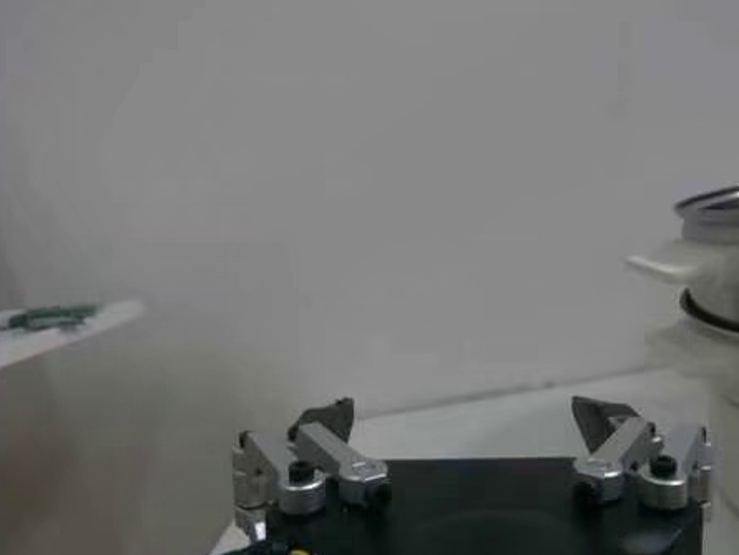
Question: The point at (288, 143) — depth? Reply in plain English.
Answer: Looks like 68.2 centimetres.

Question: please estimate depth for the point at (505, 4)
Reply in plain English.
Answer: I'd say 61.4 centimetres.

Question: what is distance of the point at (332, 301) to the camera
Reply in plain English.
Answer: I'd say 70.5 centimetres.

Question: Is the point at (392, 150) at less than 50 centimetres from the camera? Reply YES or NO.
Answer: NO.

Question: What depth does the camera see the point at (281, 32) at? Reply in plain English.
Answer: 66.1 centimetres from the camera.

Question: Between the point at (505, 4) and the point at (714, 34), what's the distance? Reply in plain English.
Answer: 24.4 centimetres

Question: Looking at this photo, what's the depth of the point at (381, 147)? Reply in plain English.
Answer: I'd estimate 66.4 centimetres.

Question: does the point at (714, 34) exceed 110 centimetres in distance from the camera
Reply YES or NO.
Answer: NO.

